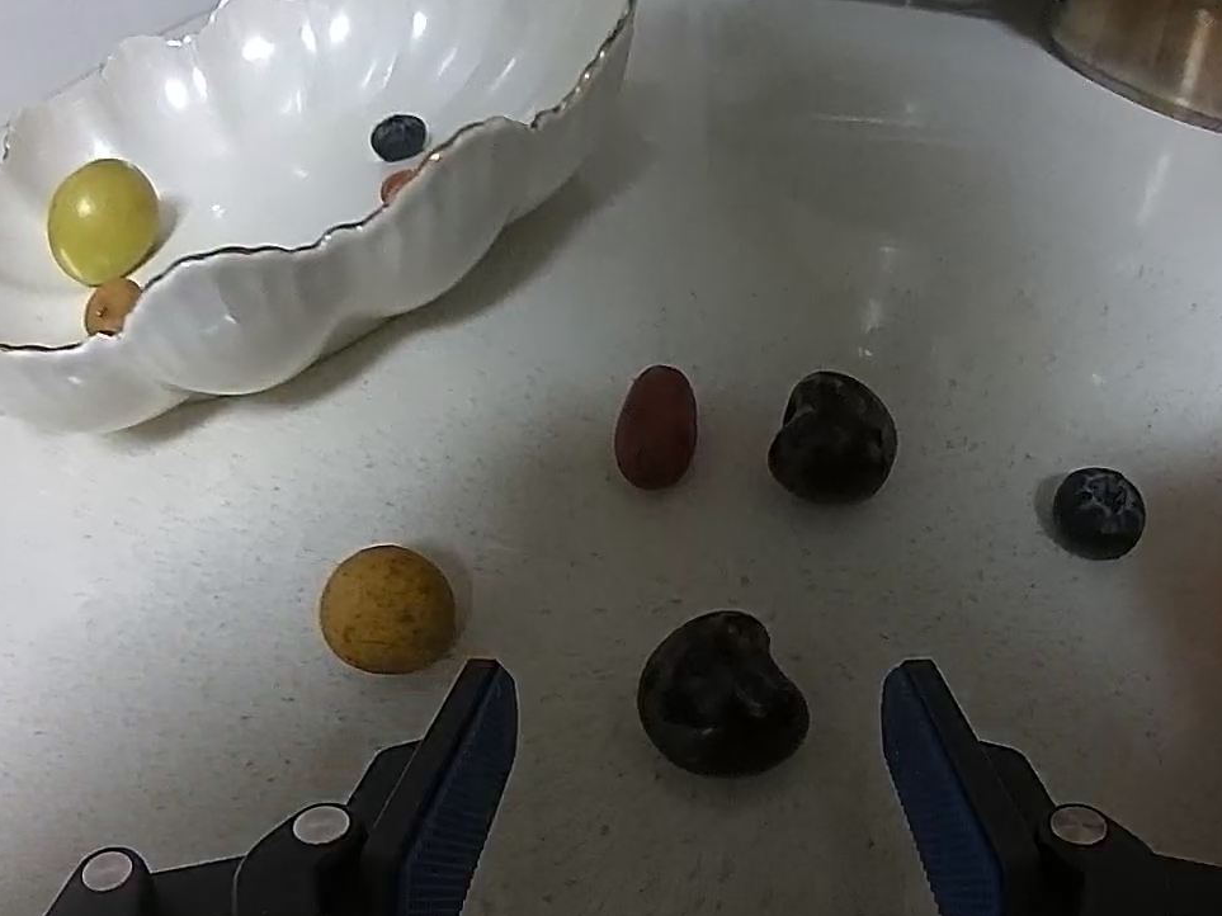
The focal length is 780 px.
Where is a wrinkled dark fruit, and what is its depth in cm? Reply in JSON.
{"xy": [723, 708], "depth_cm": 12.3}
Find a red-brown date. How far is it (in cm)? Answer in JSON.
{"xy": [654, 426], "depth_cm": 17.1}
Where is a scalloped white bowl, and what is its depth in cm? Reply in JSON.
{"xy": [264, 338], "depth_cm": 15.3}
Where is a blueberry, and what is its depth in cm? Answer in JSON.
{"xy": [1098, 511], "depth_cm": 15.5}
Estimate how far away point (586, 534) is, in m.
0.168
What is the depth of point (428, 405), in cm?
19.4
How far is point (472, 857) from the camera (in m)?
0.087
